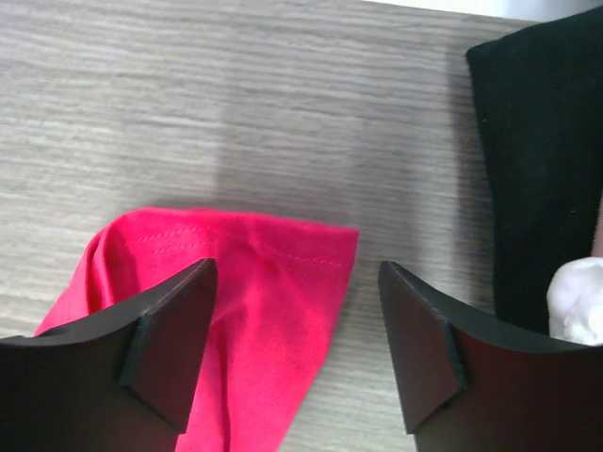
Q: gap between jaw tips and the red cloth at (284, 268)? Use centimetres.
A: 0.5 centimetres
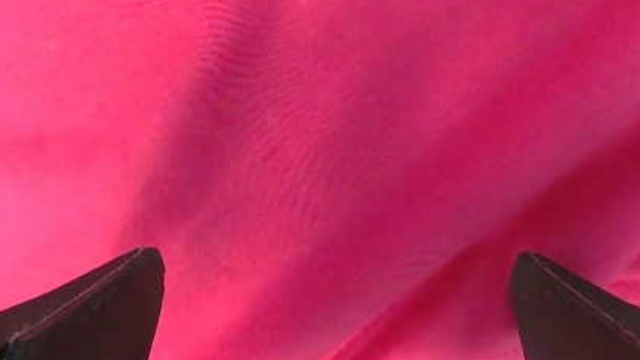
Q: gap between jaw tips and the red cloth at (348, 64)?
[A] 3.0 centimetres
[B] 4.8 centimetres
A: B
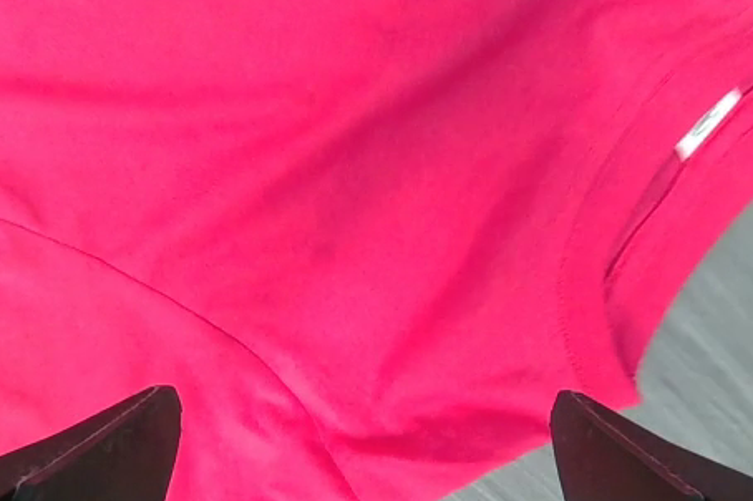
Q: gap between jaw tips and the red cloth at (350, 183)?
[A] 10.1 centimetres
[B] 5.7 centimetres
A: A
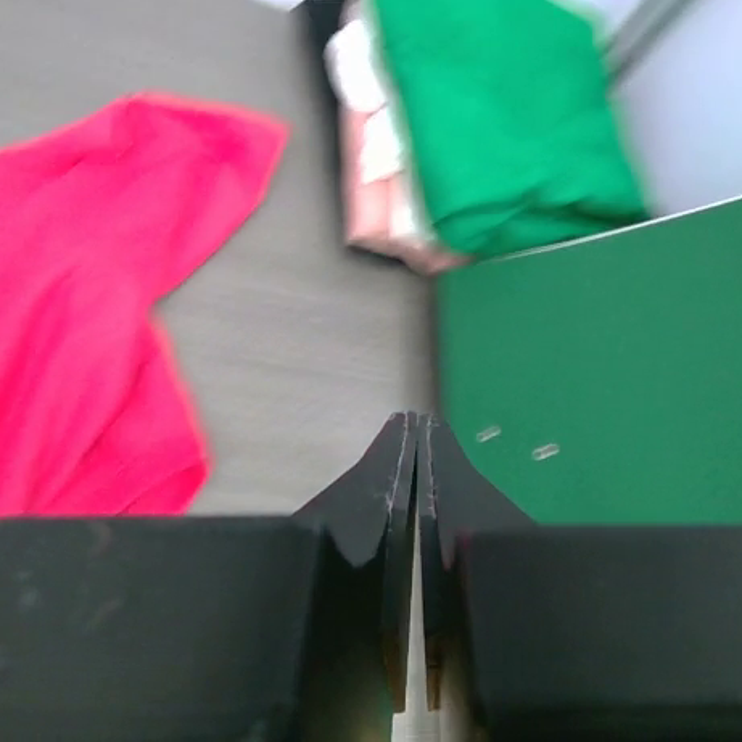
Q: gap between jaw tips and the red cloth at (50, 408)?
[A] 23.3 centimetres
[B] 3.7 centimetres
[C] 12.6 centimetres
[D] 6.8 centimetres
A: A
